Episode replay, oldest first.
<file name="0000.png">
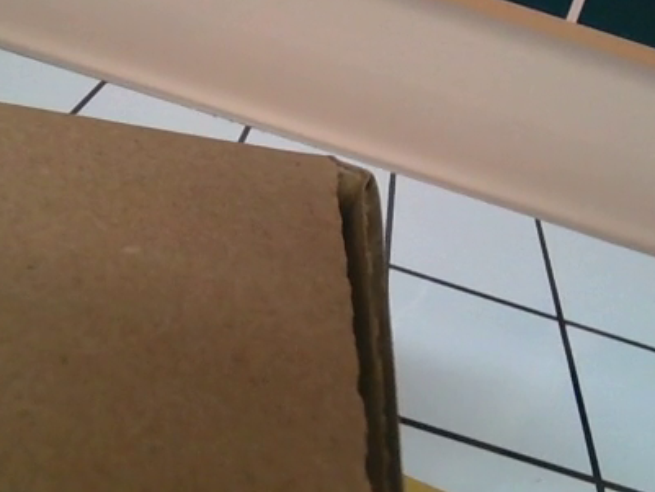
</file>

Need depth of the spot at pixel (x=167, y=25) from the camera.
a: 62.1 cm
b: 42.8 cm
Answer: b
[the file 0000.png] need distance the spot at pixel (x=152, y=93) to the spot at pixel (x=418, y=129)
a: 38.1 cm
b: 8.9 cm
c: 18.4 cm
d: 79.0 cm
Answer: c
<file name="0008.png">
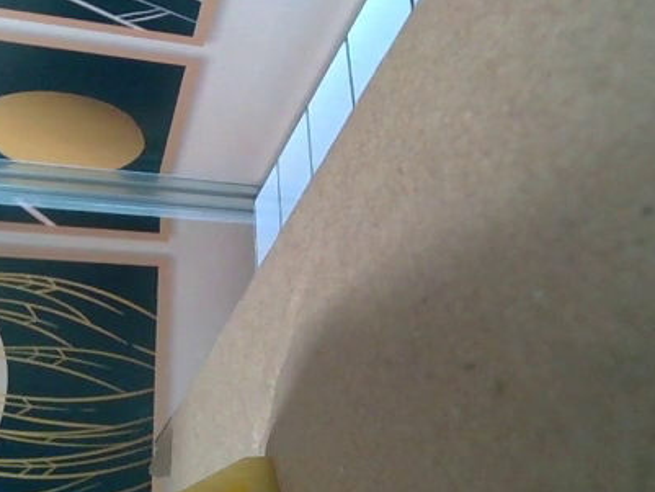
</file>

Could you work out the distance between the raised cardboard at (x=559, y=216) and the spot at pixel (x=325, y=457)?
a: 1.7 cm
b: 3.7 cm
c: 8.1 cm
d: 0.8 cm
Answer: b
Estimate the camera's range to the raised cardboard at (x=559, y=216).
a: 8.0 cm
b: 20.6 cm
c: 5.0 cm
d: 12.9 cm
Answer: c
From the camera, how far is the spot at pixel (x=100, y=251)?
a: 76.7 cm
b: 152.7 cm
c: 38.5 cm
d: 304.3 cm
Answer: a
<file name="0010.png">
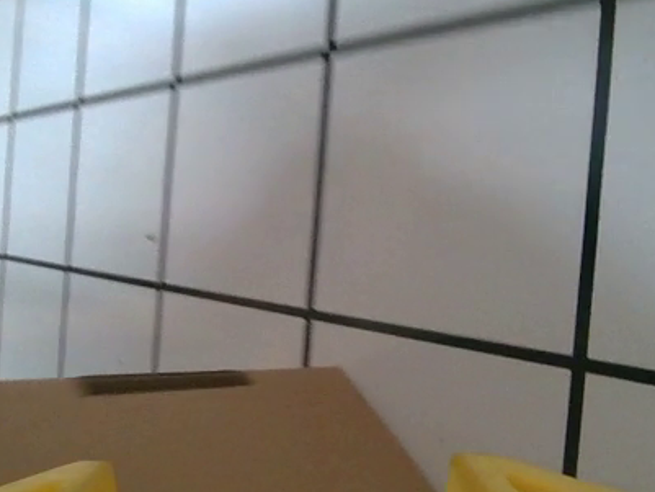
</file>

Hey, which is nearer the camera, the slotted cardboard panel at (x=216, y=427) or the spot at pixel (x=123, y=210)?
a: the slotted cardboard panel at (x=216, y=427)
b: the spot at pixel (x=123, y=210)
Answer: a
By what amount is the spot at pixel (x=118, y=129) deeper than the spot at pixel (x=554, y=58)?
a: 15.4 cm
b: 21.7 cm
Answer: a
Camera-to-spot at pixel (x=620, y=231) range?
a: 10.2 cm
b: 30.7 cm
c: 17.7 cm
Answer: c
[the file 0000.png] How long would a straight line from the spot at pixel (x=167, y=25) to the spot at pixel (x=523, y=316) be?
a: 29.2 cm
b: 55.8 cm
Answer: a
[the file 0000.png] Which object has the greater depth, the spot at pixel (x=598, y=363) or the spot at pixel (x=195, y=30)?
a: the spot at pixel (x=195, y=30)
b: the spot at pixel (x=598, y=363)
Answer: a
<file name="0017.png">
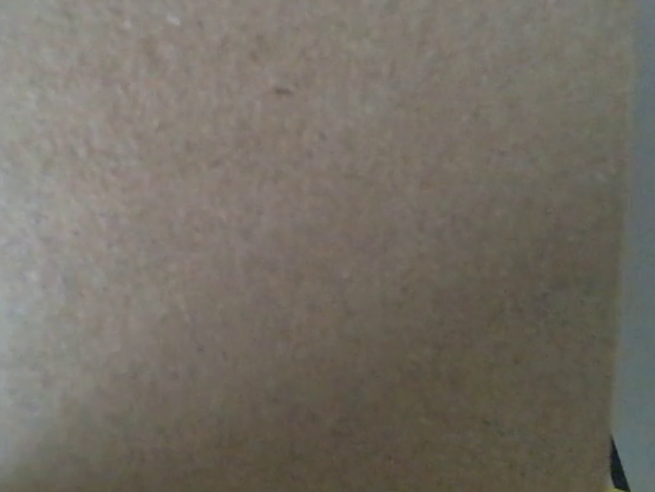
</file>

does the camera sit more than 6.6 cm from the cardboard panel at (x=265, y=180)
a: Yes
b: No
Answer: b
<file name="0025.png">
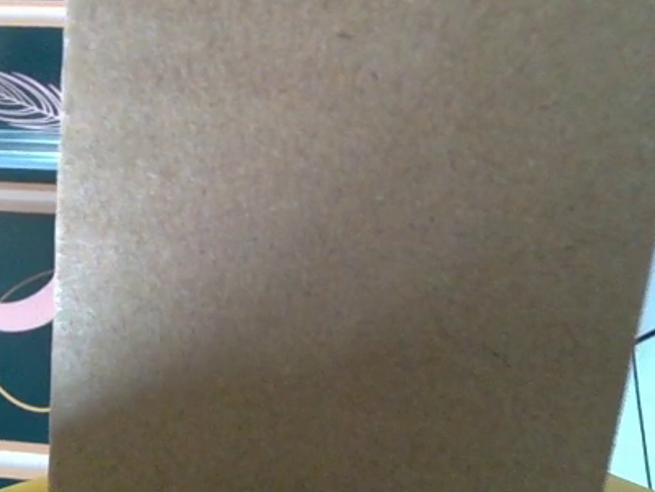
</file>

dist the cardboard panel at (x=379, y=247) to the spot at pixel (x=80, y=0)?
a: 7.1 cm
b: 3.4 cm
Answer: b
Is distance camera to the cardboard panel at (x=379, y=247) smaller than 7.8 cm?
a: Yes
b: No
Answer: a
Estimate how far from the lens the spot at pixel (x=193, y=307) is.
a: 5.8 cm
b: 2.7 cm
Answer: a
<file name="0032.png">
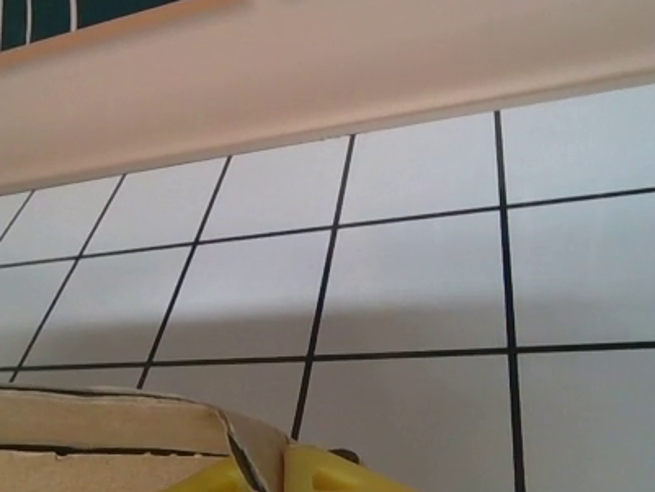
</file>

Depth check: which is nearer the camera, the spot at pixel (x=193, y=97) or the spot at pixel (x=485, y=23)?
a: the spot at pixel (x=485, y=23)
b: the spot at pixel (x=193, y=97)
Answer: a
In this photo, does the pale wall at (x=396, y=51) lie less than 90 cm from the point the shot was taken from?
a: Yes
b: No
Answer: a
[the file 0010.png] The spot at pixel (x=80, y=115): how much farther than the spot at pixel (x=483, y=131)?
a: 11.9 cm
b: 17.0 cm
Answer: b
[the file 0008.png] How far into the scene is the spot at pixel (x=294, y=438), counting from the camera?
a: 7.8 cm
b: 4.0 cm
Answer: a
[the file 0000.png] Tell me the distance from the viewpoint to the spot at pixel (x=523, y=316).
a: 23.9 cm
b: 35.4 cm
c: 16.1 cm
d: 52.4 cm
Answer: b
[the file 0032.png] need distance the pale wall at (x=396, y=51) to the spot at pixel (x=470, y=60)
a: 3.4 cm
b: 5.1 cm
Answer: b
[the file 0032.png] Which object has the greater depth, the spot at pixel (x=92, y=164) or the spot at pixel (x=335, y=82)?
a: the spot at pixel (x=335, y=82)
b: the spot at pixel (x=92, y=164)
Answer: b
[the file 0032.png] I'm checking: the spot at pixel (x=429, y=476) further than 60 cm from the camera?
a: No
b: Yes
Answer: a
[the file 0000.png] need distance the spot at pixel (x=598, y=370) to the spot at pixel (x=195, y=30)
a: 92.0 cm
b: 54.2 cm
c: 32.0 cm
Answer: c
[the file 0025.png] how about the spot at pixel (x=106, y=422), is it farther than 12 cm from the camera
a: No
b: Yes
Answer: a
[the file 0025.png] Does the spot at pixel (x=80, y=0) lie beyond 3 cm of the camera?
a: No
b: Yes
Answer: b
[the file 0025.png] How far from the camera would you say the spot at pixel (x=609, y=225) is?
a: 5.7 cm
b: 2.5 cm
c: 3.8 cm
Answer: a
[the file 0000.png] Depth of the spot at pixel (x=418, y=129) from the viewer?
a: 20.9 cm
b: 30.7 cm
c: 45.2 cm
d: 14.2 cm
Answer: c
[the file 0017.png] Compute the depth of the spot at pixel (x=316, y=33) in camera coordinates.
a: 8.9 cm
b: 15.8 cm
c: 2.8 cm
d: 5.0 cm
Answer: d
